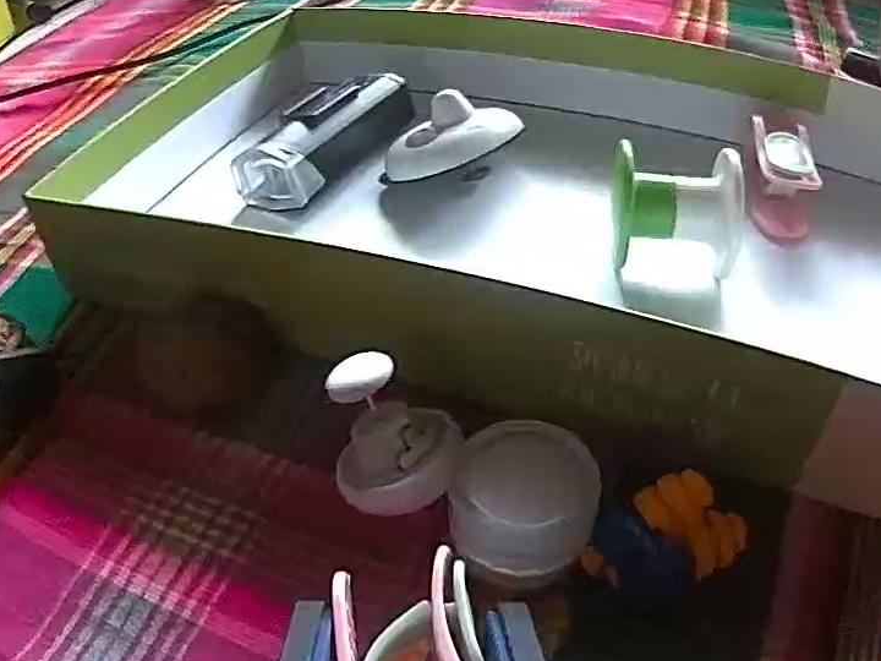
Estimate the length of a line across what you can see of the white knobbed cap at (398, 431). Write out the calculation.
Actual size: about 2.1 cm
Endpoints: (349, 436), (458, 426)
Apparent size = sqrt((458 - 349)^2 + (436 - 426)^2) = 109 px
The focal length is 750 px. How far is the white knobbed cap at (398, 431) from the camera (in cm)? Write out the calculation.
Depth = focal length * actual size / apparent size = 750 * 2.1 / 109 = 14.4 cm
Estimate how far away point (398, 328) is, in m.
0.155
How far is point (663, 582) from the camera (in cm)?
12.2
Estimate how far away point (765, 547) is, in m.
0.135
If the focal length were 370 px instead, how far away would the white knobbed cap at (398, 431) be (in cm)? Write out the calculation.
Depth = focal length * actual size / apparent size = 370 * 2.1 / 109 = 7.1 cm
